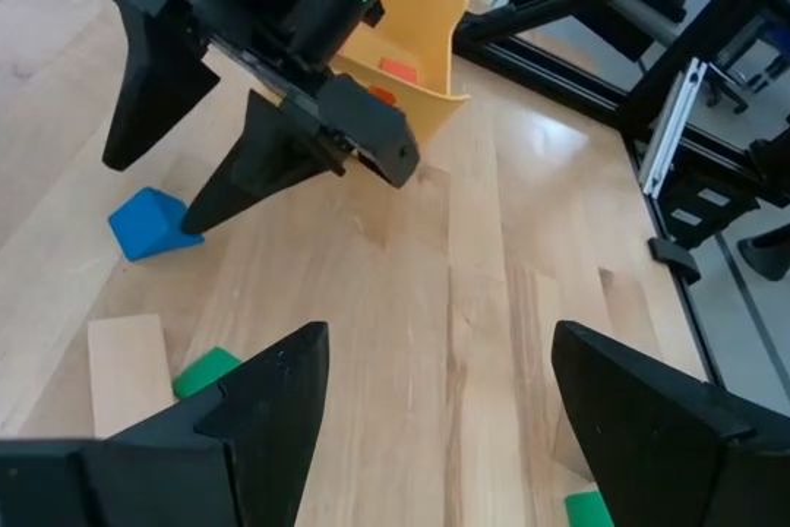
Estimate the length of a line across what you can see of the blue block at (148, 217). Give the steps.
Actual span ≈ 3.2 cm
Endpoints: (137, 194), (165, 250)
Span in the image = sqrt((165 - 137)^2 + (250 - 194)^2) = 63 px
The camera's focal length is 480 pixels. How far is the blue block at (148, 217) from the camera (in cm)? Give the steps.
Distance = focal length * actual span / span in the image = 480 * 3.2 / 63 = 24.4 cm
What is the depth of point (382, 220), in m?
0.33
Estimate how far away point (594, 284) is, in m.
0.38
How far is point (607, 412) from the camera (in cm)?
8.4
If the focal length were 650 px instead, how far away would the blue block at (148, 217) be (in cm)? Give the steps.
Distance = focal length * actual span / span in the image = 650 * 3.2 / 63 = 33.0 cm
